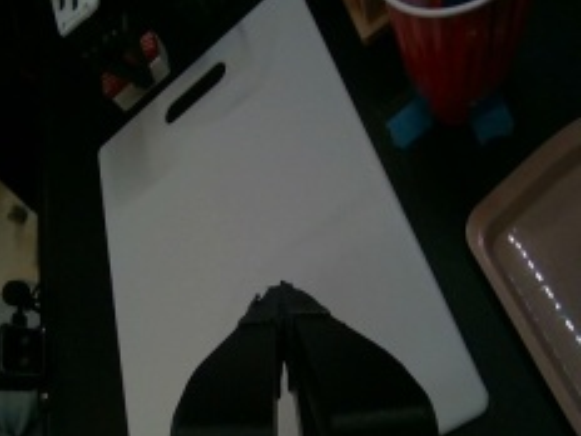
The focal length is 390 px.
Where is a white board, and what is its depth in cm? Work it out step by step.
Location: (271, 176)
Opposite edges: (118, 326), (395, 197)
Span in pixels = √((395 - 118)² + (326 - 197)²) = 306 px
True span ≈ 27.1 cm
Depth = focal length × true span / span in pixels = 390 × 27.1 / 306 = 34.5 cm
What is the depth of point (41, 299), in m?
0.452
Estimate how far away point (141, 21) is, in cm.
51.5
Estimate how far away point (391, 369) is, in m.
0.086
